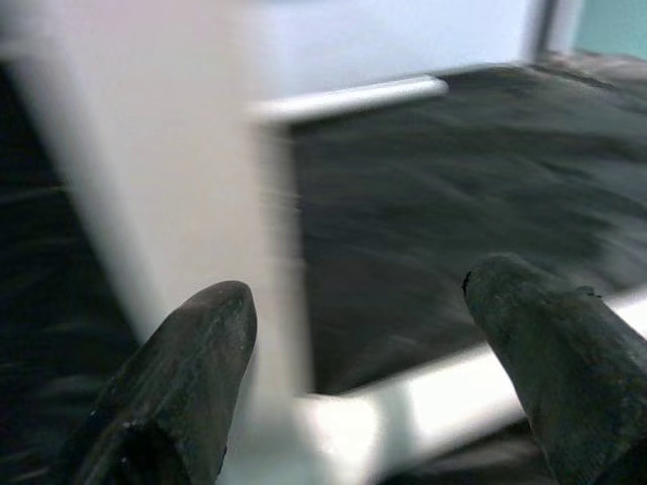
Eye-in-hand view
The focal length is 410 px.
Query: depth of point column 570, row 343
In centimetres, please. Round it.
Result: 7 centimetres, roughly.
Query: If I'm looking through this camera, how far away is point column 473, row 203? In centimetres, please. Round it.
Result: I'd estimate 34 centimetres.
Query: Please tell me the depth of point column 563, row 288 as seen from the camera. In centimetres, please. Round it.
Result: The depth is 7 centimetres.
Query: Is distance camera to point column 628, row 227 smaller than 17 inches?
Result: Yes
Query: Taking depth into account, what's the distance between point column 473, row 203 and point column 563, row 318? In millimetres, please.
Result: approx 289 millimetres
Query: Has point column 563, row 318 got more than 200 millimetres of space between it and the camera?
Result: No
